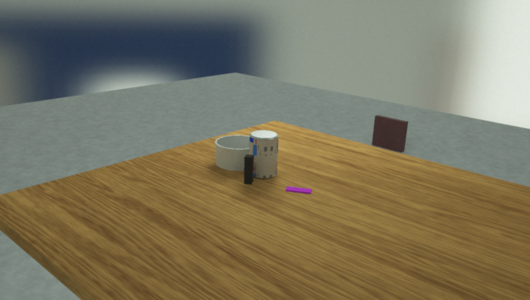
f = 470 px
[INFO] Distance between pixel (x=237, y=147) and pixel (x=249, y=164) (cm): 21.3 cm
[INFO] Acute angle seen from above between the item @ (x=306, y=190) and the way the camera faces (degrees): 78 degrees
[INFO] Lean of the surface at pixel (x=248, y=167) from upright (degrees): 1 degree
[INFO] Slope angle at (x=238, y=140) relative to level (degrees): 89 degrees
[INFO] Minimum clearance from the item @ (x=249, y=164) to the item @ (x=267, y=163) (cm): 1.8 cm
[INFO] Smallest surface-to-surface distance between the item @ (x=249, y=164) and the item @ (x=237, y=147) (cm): 6.7 cm
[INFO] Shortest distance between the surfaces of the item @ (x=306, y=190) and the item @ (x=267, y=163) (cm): 6.4 cm
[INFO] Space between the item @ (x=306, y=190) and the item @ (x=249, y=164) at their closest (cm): 8.7 cm
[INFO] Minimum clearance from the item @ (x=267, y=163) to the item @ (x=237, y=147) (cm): 0.5 cm
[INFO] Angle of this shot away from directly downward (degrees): 71 degrees
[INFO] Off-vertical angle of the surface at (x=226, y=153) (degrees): 1 degree
